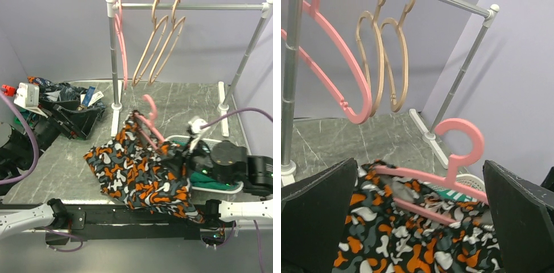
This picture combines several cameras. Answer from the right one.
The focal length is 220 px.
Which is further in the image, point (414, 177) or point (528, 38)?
point (528, 38)

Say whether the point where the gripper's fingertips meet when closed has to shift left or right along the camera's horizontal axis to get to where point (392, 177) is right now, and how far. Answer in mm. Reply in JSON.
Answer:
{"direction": "left", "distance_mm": 48}

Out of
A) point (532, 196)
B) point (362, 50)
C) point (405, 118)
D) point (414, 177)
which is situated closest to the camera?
point (532, 196)

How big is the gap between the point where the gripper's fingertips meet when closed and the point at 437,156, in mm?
806

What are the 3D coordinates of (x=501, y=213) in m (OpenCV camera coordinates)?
(0.043, 0.039, 0.110)

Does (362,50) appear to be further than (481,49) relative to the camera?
No

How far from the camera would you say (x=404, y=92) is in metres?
0.411

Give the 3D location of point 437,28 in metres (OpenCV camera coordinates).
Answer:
(0.078, -0.416, 0.854)

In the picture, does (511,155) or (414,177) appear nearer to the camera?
(414,177)

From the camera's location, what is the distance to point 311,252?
0.308 ft

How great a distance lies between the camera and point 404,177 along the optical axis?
39.7 centimetres

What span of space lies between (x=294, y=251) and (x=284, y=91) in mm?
476

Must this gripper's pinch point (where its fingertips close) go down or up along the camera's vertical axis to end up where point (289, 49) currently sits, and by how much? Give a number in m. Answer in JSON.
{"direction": "up", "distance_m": 0.179}

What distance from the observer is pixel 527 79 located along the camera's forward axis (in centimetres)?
74.9

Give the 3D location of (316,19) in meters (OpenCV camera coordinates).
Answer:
(-0.177, -0.206, 0.399)

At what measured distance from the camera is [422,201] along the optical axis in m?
0.402

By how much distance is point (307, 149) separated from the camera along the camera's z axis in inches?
28.84

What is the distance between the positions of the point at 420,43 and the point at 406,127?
360 mm

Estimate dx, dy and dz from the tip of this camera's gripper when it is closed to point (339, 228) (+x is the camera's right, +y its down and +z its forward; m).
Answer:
(-0.044, 0.031, -0.028)

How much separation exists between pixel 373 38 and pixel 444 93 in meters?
0.423

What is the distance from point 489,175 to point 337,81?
30.60 inches

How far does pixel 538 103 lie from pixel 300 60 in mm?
770

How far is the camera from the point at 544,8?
673 millimetres

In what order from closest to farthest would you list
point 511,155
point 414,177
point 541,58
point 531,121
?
point 414,177 → point 541,58 → point 531,121 → point 511,155

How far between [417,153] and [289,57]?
23.08 inches

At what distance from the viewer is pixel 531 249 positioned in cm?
7.8

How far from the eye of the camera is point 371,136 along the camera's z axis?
887 mm
